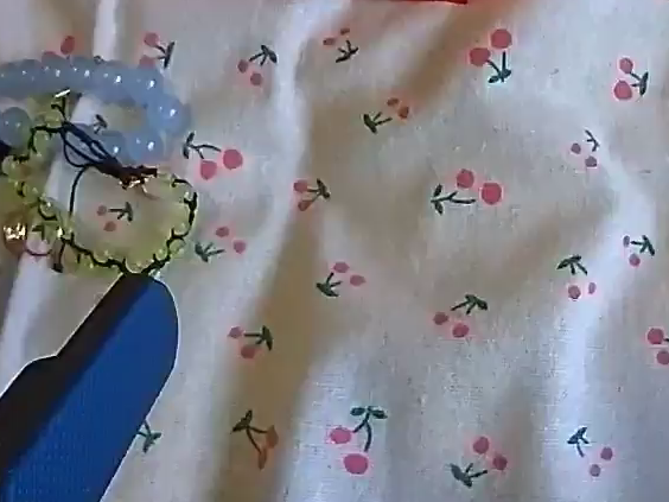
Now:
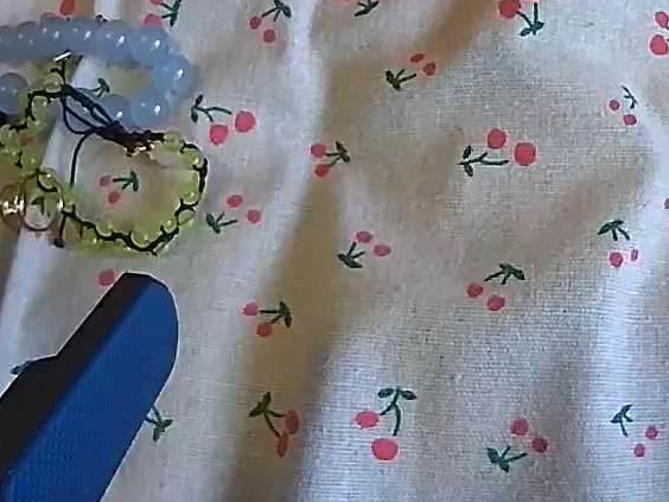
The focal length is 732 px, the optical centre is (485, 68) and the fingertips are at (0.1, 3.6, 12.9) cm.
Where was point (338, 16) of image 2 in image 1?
[321, 61]
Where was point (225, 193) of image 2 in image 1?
[213, 225]
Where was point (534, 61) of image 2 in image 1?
[502, 106]
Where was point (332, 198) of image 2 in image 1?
[312, 232]
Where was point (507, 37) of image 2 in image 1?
[476, 84]
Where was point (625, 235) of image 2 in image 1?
[583, 270]
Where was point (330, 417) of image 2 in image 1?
[306, 433]
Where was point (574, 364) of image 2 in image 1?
[533, 389]
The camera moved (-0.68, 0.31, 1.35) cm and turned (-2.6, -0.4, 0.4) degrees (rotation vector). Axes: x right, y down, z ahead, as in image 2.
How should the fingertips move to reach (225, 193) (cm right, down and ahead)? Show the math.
In image 1: (213, 225)
Lens distortion: too large to triangulate
Depth by eye: about 17.9 cm
Right of the camera: about -6.7 cm
Down from the camera: about 3.2 cm
Offset = (right, down, depth) - fingertips = (-6.7, 3.2, 17.9) - (0.1, 3.6, 12.9) = (-6.8, -0.4, 5.0) cm
Between the fingers? no
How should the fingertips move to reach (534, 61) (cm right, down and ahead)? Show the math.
In image 1: (502, 106)
Lens distortion: small
Without the rotation = (502, 106) rotated by (2.6, 0.4, -0.4) degrees = (507, 73)
Parallax in x = 507 - 534 = -27 px
Pixels from centre = 507 - 485 = 22 px
Depth = (focal length * move right - pixels from centre * move ahead) / parallax = (732 * (-0.68) - 22 * 1.35) / (-27) = (-497.76 - 29.7) / (-27) = -527.46 / (-27) = 19.5 cm
Right of the camera = (x - centre x) * depth / focal length = (534 - 485) * 19.5 / 732 = 1.3 cm
Down from the camera = (y - centre y) * depth / focal length = (61 - 68) * 19.5 / 732 = -0.2 cm
Offset = (right, down, depth) - fingertips = (1.3, -0.2, 19.5) - (0.1, 3.6, 12.9) = (1.2, -3.8, 6.6) cm
Between the fingers? no
